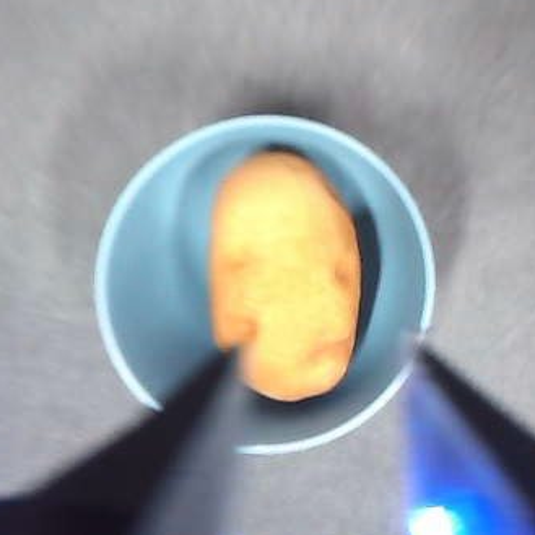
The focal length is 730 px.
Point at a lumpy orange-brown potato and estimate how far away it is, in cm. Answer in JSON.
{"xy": [283, 244], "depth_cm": 25.7}
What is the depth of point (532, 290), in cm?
32.9
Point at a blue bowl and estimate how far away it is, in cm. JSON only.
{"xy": [153, 247], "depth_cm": 28.1}
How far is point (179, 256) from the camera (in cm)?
29.7
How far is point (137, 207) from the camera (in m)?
0.266
